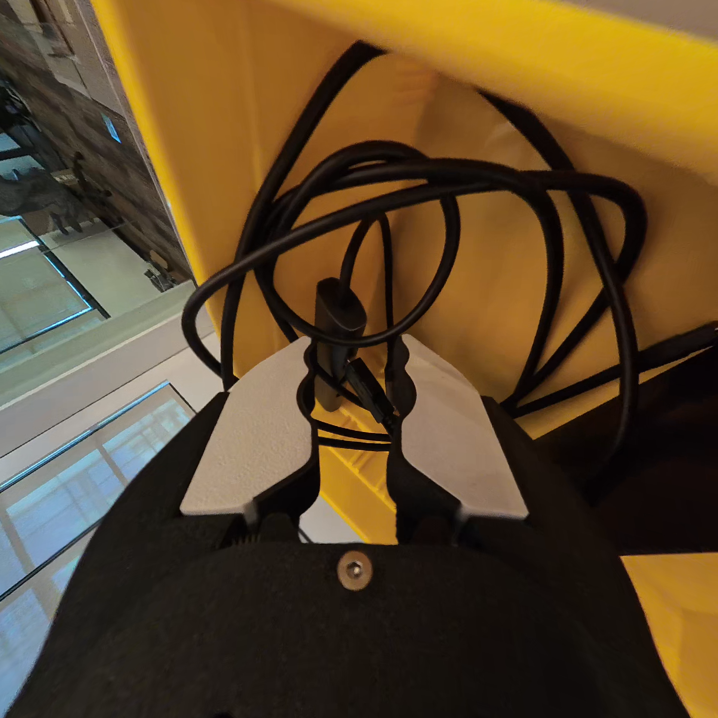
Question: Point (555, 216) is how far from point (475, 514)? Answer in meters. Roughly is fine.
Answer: 0.09 meters.

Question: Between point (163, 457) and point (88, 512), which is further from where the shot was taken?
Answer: Point (88, 512).

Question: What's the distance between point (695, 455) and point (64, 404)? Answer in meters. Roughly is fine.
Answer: 3.45 meters.

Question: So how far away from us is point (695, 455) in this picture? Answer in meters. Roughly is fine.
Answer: 0.09 meters.

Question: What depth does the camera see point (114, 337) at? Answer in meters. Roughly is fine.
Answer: 2.75 meters.

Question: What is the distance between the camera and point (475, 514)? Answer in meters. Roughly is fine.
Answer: 0.06 meters.

